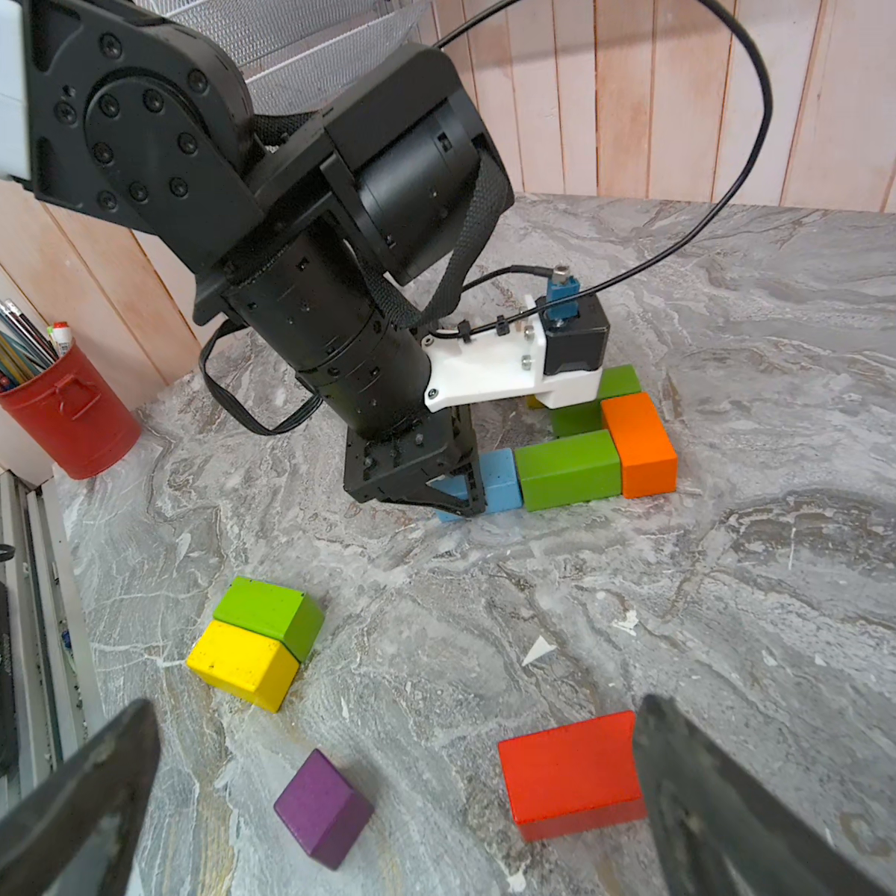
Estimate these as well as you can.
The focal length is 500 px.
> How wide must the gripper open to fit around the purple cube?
3.8 centimeters
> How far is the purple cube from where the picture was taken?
22.1 centimeters
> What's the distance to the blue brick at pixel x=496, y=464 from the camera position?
33.1 centimeters
